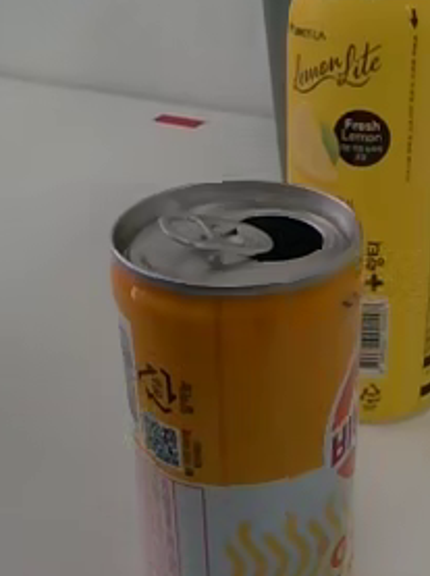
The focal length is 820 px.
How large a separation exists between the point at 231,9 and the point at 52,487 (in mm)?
464

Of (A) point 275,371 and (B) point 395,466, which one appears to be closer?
(A) point 275,371

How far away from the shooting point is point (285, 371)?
156mm

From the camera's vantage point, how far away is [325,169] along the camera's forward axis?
274 millimetres

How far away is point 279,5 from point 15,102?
0.363 meters

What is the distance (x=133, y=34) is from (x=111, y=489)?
51.3 centimetres

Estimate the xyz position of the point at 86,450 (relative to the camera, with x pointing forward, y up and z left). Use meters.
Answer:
(0.318, -0.060, 0.048)

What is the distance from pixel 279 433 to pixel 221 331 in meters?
0.026

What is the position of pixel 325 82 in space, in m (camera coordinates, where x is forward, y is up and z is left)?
(0.261, 0.068, -0.036)

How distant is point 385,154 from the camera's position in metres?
0.264

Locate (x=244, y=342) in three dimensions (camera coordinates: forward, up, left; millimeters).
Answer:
(152, -9, -5)

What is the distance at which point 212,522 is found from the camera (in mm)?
173

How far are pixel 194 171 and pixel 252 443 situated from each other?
0.420 m

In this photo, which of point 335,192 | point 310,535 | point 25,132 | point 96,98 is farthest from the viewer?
point 96,98

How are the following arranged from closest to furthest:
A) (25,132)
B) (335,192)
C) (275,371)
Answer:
(275,371) → (335,192) → (25,132)

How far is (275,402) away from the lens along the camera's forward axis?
0.520 feet

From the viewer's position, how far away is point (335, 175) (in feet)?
0.896

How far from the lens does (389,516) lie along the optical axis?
28.0 cm

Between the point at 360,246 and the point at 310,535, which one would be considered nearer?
the point at 360,246

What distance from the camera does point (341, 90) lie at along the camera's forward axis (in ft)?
0.848

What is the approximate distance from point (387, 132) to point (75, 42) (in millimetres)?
558

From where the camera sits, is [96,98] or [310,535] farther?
[96,98]

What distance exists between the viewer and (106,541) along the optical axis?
27.8cm
